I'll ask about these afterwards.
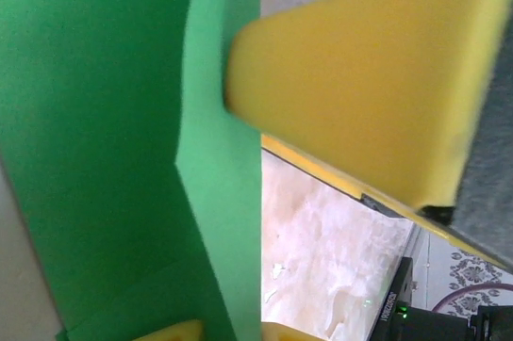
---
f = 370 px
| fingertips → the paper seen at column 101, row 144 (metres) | 0.058 |
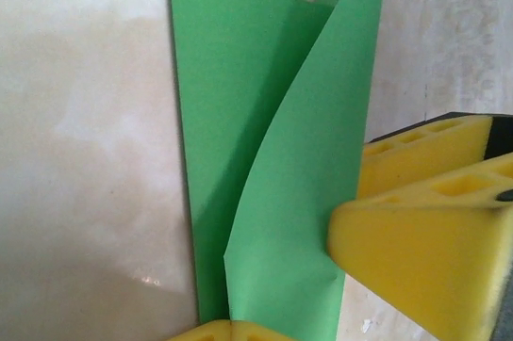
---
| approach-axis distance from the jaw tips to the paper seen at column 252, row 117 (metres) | 0.031 |
